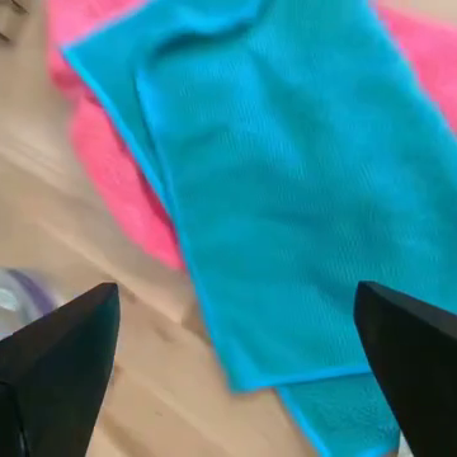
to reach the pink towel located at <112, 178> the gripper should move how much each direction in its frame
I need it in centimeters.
6.3 centimetres left, 0.0 centimetres up and 13.7 centimetres forward
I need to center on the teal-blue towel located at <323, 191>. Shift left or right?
right
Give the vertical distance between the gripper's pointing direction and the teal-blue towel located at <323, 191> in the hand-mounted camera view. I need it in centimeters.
0.5 centimetres up
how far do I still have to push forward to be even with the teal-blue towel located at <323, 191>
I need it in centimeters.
around 9.3 centimetres
